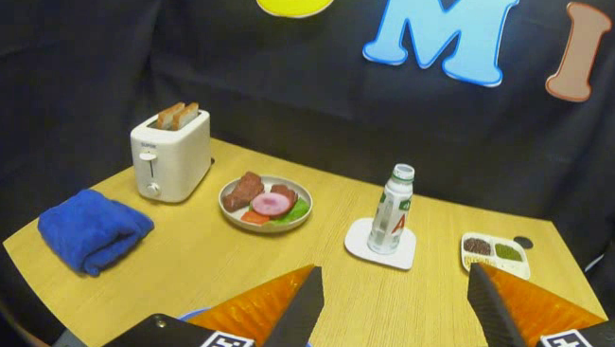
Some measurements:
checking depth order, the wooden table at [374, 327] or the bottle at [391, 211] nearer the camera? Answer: wooden table
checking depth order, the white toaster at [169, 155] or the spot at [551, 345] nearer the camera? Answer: spot at [551, 345]
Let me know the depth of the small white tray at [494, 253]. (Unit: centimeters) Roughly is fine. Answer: 55
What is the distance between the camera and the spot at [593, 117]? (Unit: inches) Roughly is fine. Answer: 20
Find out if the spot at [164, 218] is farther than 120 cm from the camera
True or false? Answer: false
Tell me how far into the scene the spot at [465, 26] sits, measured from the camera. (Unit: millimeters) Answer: 577
